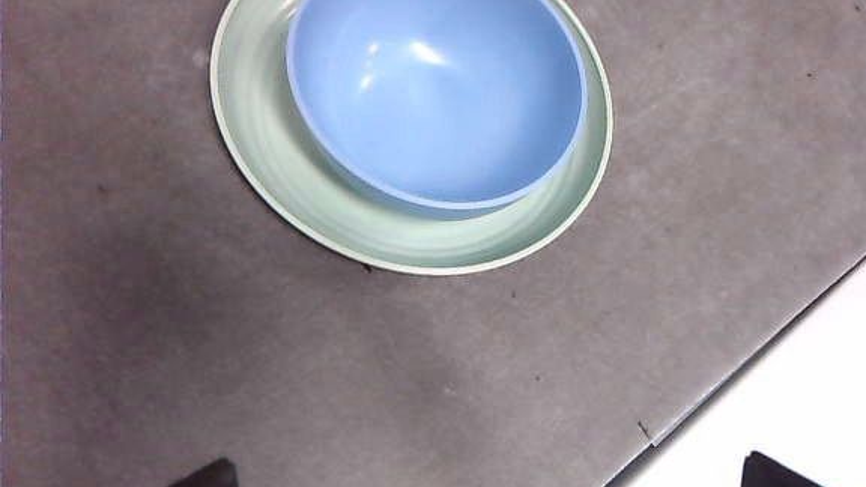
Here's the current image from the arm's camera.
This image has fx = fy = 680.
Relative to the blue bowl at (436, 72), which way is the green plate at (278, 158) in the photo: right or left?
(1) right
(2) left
2

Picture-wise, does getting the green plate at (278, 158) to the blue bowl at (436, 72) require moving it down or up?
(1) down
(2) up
2

